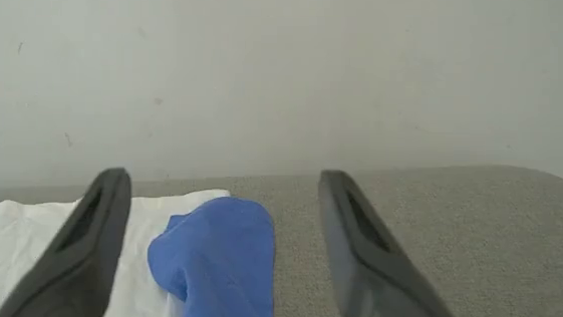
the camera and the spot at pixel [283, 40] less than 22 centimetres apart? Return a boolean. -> False
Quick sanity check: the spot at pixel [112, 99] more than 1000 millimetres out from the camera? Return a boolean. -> False
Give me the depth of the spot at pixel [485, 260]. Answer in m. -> 0.405 metres
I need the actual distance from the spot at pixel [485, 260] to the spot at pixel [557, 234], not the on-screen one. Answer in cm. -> 8.4 centimetres
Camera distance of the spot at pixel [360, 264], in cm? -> 8.9 centimetres
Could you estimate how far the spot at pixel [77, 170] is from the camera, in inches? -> 24.8 inches
